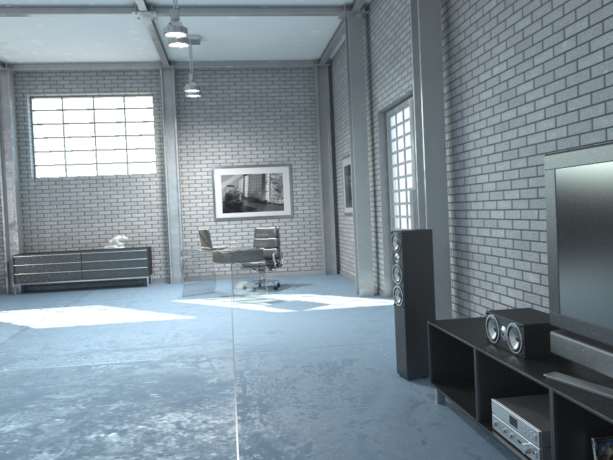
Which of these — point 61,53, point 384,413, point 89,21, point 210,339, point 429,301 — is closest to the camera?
point 384,413

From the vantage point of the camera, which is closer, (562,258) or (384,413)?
(562,258)

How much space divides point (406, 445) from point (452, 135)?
3.09 metres

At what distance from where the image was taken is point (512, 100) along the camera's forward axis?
409 cm

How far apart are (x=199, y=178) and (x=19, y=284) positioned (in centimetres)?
357

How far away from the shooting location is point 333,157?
1091 cm

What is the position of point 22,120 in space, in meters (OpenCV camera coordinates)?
(-5.07, -1.96, 10.17)

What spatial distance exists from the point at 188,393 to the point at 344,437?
133cm

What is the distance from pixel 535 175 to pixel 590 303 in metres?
1.77

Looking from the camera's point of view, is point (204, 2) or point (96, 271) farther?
point (96, 271)

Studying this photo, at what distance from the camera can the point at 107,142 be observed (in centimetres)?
1057

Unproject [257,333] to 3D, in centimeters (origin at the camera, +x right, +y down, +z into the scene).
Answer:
(-49, 104, 578)

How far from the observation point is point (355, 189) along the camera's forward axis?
7.85 m

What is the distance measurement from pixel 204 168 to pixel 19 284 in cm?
374

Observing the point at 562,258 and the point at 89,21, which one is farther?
the point at 89,21

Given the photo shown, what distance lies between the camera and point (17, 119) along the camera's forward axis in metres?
10.2

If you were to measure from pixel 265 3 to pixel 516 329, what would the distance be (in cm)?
626

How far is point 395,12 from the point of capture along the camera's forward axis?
6.65 meters

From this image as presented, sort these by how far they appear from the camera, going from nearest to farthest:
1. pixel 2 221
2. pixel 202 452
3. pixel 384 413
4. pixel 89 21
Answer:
pixel 202 452
pixel 384 413
pixel 89 21
pixel 2 221

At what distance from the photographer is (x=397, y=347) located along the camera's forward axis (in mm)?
4123

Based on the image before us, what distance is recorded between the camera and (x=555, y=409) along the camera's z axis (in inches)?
87.4

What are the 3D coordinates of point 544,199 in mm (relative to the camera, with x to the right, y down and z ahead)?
(1547, -200, 3743)

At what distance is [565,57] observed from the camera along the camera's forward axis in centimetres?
344
